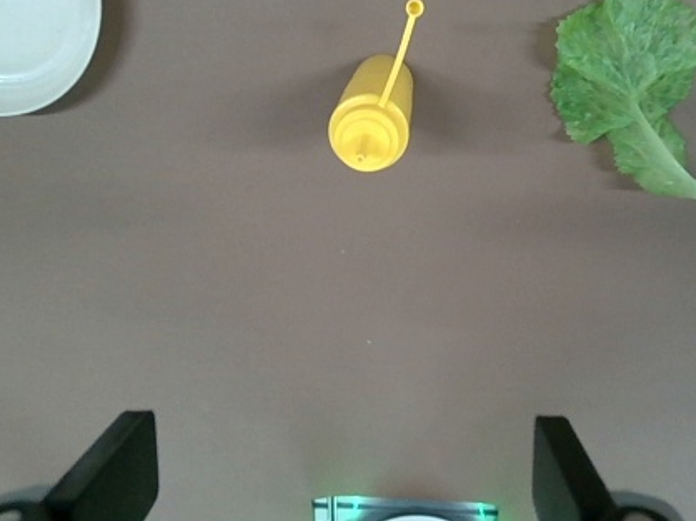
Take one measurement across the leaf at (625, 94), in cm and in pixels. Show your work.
Physical size ≈ 10.3 cm
Opposite edges: (551, 96), (686, 93)
Apparent size = √((686 - 551)² + (96 - 93)²) = 135 px
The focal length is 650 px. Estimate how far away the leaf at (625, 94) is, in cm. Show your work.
Distance = focal length × physical size / apparent size = 650 × 10.3 / 135 = 49.6 cm
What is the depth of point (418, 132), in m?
0.522
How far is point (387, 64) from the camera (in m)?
0.464
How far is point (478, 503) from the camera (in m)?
0.675
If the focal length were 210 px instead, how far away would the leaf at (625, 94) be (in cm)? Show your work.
Distance = focal length × physical size / apparent size = 210 × 10.3 / 135 = 16.0 cm
